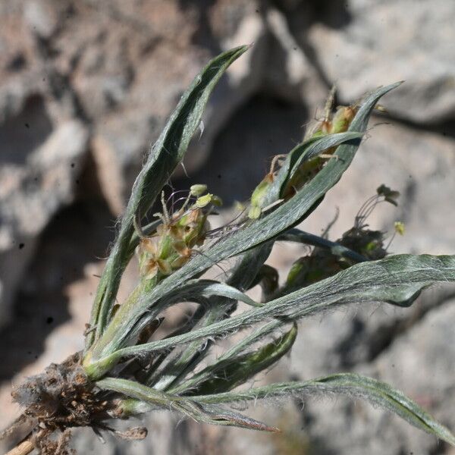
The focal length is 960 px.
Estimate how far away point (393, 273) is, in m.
0.104
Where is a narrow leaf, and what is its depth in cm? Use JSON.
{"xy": [244, 233], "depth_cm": 10.7}
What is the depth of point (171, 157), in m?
0.112
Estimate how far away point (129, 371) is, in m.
0.115
